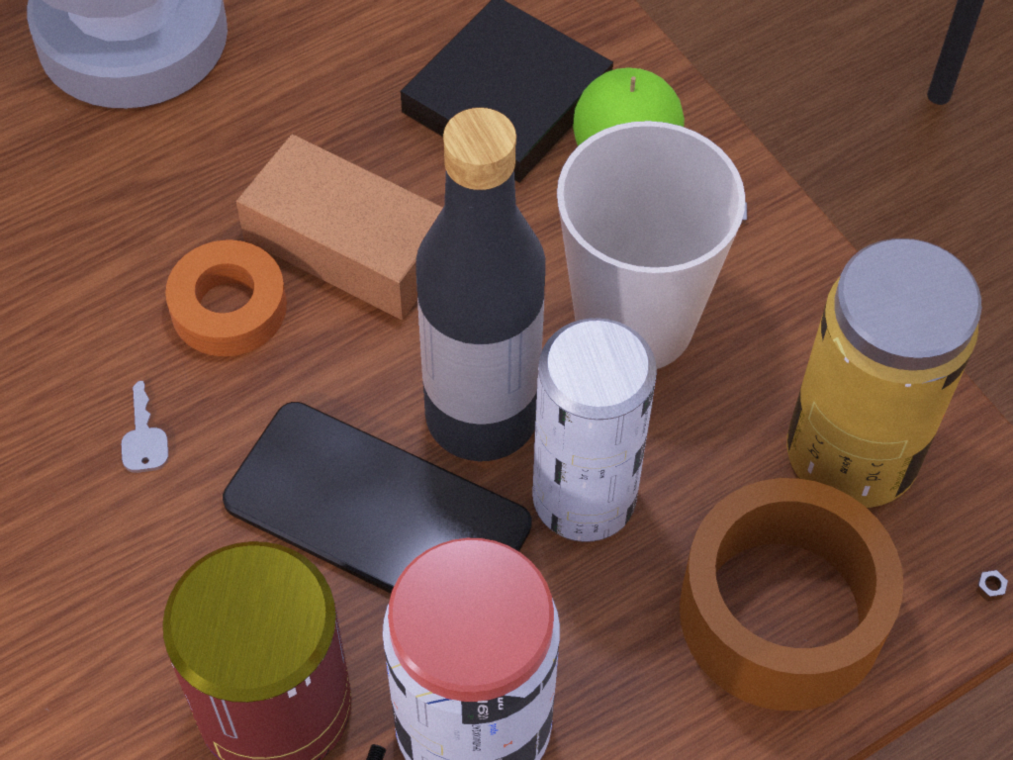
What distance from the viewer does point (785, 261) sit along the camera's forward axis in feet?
3.239

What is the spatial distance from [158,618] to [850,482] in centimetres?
34.9

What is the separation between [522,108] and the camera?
39.94 inches

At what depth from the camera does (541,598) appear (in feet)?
2.419

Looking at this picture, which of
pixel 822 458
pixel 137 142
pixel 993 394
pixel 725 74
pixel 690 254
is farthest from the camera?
pixel 725 74

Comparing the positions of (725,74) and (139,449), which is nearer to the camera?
(139,449)

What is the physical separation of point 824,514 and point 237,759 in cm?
30.1

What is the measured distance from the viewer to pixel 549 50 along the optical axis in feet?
3.400

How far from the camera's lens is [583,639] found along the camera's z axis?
0.872 m

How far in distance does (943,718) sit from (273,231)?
101.1cm

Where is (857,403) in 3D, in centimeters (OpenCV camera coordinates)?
(16.2, 1.1, 82.2)

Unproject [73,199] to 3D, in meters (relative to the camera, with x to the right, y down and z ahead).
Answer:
(-0.245, -0.102, 1.005)

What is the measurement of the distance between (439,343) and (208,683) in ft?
0.639

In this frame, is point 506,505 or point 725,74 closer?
point 506,505

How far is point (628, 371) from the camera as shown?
31.25 inches

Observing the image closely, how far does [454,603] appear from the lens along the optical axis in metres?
0.736

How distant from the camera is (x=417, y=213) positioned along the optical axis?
3.135 feet
